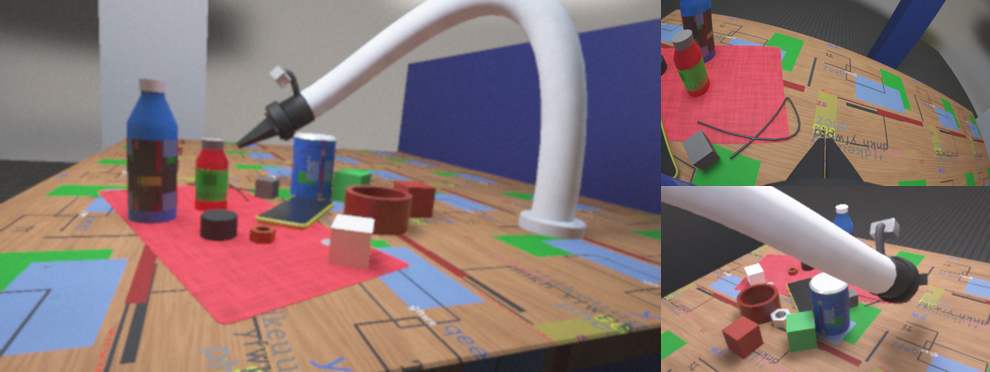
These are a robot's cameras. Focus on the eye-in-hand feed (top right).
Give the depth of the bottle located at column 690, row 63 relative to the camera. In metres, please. 0.135 metres
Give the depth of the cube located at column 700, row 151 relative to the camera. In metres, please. 0.115 metres
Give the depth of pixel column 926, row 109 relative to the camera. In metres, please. 0.361 metres
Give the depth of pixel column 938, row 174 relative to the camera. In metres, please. 0.231 metres
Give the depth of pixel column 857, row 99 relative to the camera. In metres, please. 0.289 metres
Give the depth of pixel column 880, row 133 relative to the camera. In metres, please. 0.256 metres
